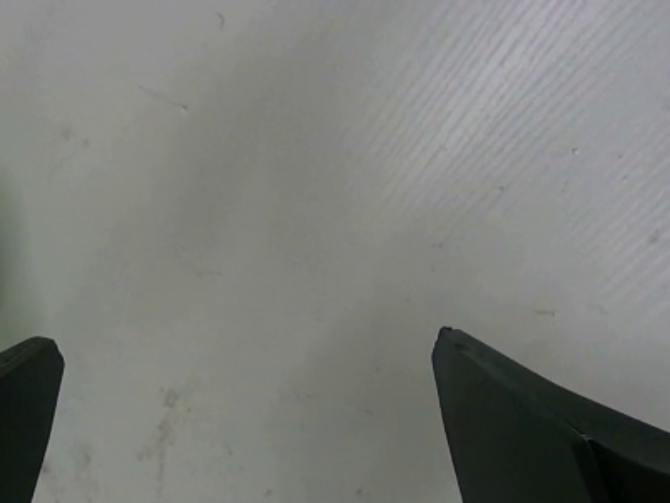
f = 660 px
Determine whether the spot at pixel (515,39) is positioned at a distance of less than 50 centimeters from the camera. Answer yes or no.
yes
How far off is the spot at pixel (171,457) from the spot at pixel (515,39)? Reply in plain English.
About 21.7 centimeters apart.
Tell me the distance from the viewpoint to the spot at pixel (304,428). Reply in plain English.
It's about 25.9 centimeters away.
i need the depth for the spot at pixel (228,350)
Reply in plain English.
Its depth is about 26.8 centimeters.
If I'm looking through this camera, how far away is the spot at pixel (209,187)? Reply in plain English.
It's about 26.4 centimeters away.
What's the z-distance of the spot at pixel (629,191) from the camera? Reply in plain English.
About 20.8 centimeters from the camera.
Kindly provide the distance between the spot at pixel (273,309) and the spot at pixel (629,191). Reply in plain English.
About 13.0 centimeters, straight-line.
